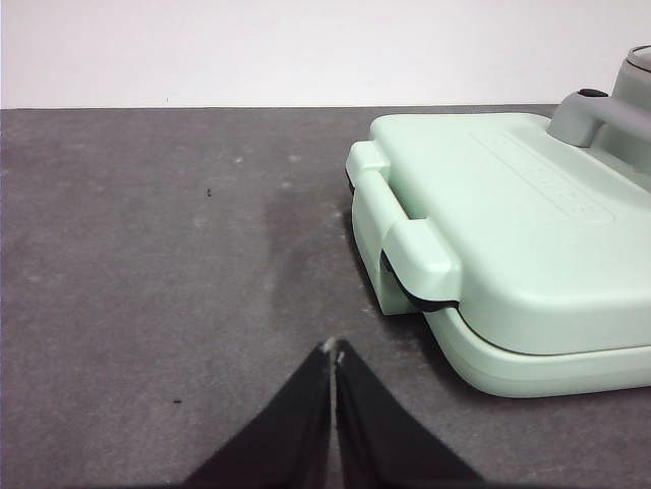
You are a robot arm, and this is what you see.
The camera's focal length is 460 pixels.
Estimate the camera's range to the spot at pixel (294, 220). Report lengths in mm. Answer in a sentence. It's roughly 415 millimetres from the lens.
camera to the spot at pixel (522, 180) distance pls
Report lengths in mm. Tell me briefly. Estimated at 288 millimetres.
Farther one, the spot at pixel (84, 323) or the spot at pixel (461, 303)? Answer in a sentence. The farther one is the spot at pixel (84, 323).
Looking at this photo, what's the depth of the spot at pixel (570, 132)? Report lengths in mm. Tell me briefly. 344 millimetres from the camera.
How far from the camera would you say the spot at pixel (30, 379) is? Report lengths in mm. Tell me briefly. Around 259 millimetres.
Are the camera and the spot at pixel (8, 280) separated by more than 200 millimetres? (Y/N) Y.
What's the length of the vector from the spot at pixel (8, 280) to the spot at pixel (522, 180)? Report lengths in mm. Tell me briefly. About 357 millimetres, straight-line.
